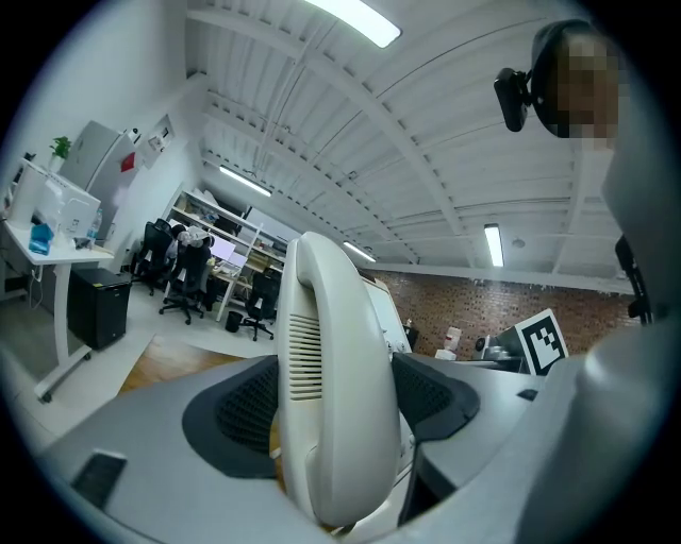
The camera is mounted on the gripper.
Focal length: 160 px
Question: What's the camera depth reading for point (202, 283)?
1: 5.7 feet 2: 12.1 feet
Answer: 1

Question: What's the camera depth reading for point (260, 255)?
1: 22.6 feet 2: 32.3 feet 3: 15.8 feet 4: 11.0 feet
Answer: 4

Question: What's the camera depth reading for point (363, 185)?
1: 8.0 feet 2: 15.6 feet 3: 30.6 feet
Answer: 1

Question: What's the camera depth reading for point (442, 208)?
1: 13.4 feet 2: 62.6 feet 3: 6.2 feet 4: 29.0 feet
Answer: 3

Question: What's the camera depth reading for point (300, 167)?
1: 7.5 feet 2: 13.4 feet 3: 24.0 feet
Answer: 1

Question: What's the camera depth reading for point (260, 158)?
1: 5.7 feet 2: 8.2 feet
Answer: 2

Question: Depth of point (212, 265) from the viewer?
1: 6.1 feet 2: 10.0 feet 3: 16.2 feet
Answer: 1

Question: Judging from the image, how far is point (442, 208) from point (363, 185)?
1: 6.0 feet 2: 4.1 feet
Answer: 2

